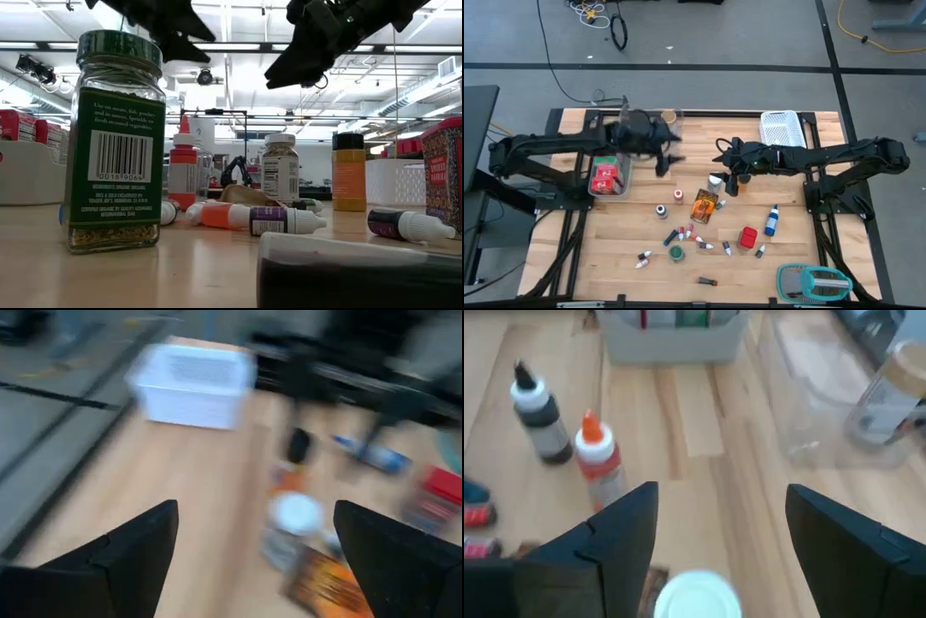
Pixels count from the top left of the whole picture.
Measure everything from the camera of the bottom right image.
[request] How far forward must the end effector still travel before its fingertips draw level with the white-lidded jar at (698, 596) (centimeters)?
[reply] 3.4 cm along the approach axis.
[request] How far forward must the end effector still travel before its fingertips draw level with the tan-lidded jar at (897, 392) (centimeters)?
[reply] 20.8 cm along the approach axis.
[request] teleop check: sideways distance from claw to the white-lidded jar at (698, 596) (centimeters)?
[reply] 1.1 cm left or so.
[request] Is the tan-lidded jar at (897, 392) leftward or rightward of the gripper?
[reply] Looks like right.
